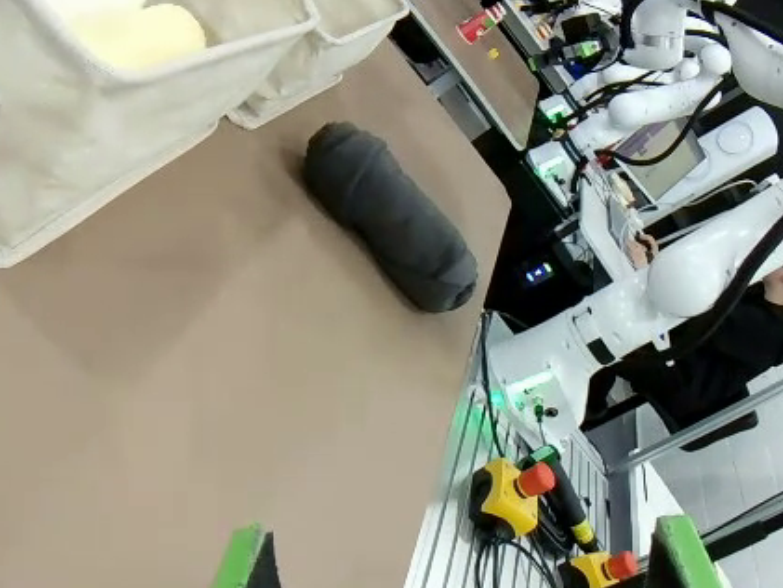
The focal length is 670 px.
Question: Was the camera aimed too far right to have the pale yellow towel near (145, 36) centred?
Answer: yes

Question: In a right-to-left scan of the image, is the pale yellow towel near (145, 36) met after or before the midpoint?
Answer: after

